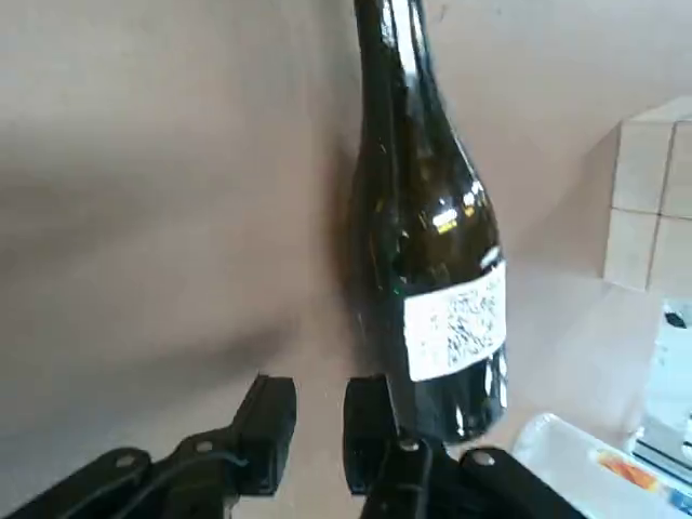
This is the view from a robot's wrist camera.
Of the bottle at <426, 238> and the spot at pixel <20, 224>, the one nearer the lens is the spot at pixel <20, 224>.
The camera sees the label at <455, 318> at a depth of 21.3 centimetres.
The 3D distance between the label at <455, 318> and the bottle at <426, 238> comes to 4.4 centimetres.
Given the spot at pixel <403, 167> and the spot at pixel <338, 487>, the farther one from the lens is the spot at pixel <338, 487>.
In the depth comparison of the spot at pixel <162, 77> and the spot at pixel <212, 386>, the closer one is the spot at pixel <162, 77>.
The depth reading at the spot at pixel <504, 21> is 29.7 centimetres.
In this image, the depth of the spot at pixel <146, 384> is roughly 20.5 centimetres.
